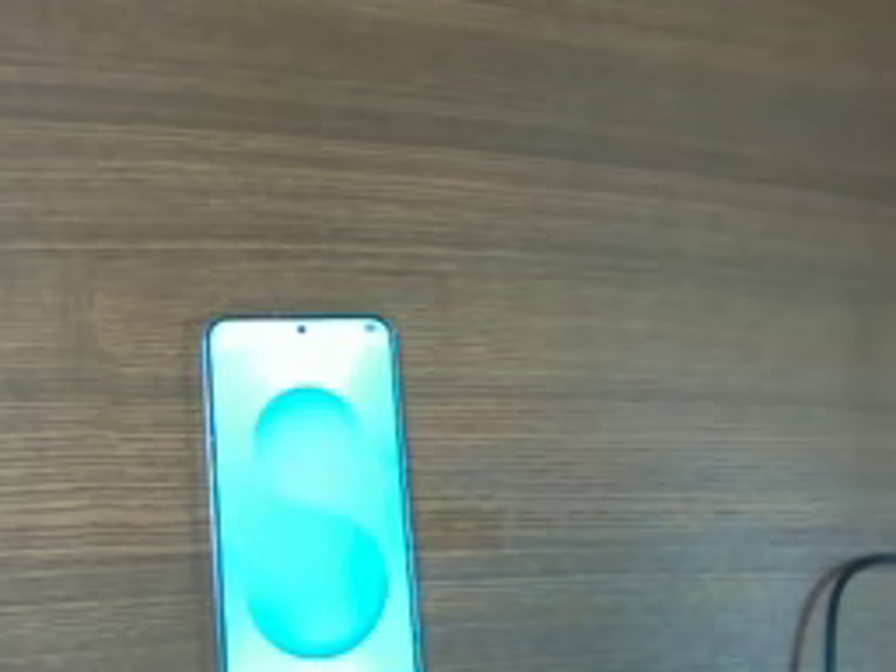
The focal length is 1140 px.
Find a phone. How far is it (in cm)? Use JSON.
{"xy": [320, 670], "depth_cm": 38.7}
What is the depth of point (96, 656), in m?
0.368
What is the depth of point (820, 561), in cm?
48.1
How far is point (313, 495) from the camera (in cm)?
39.7
